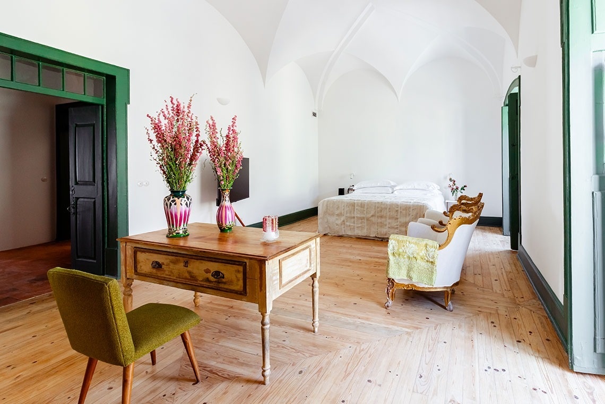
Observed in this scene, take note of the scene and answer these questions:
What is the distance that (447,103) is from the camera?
24.3 feet

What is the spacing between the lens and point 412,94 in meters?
7.75

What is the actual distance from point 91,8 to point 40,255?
11.7 feet

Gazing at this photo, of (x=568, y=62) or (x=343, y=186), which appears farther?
(x=343, y=186)

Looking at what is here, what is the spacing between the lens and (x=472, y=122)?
23.6 ft

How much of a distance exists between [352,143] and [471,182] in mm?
2866

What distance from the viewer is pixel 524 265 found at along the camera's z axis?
4.04 m

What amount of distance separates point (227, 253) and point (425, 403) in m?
1.26

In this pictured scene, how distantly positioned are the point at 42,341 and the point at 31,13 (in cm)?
275

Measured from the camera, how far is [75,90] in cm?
348

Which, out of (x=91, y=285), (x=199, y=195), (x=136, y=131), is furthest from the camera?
(x=199, y=195)

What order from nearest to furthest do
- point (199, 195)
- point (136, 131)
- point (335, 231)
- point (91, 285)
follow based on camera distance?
point (91, 285) → point (136, 131) → point (199, 195) → point (335, 231)

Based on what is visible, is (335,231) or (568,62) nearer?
(568,62)

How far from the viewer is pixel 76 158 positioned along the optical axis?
3928 mm

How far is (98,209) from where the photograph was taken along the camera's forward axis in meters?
3.83

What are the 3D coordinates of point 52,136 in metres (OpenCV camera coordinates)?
(-4.46, -1.17, 6.10)

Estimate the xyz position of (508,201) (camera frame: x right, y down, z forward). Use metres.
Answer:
(3.56, -0.01, 5.91)

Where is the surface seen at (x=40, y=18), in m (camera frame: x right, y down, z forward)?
(-2.35, -1.64, 3.06)

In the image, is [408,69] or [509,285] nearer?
[509,285]

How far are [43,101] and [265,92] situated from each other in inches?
151

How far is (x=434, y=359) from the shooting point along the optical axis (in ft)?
7.00

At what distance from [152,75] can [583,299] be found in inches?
180

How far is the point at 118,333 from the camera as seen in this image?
1434mm
